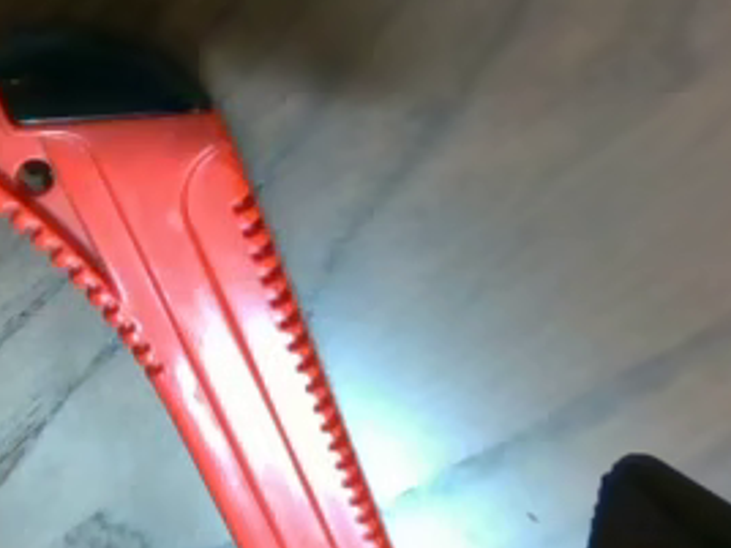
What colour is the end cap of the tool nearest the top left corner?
Black
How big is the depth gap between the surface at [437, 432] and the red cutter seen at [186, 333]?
~3.6 centimetres.
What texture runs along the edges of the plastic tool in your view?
Small raised ridges, like teeth
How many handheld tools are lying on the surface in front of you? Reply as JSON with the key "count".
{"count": 1}
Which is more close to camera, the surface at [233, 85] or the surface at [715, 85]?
The surface at [233, 85].
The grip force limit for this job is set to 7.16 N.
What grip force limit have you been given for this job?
My grip force limit for this job is 7.16 N.
